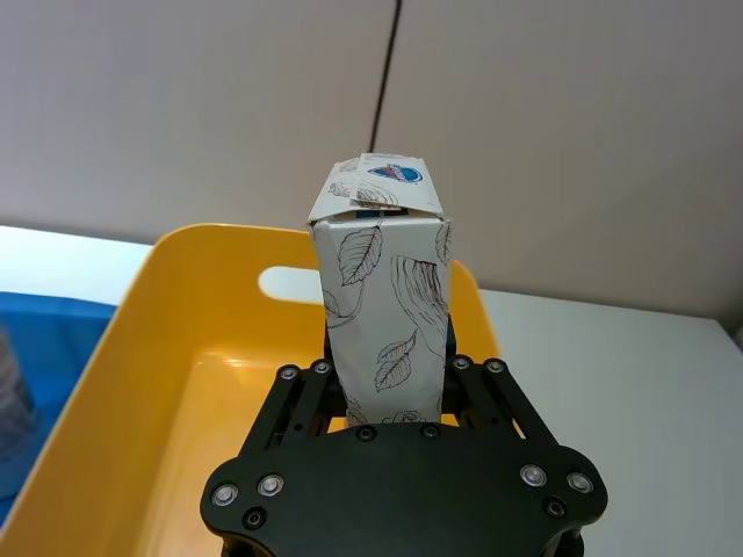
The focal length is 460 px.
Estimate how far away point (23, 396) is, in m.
0.24
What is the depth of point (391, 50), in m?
0.33
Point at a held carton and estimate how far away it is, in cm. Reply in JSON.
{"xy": [384, 266], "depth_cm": 11.7}
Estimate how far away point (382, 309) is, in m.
0.12
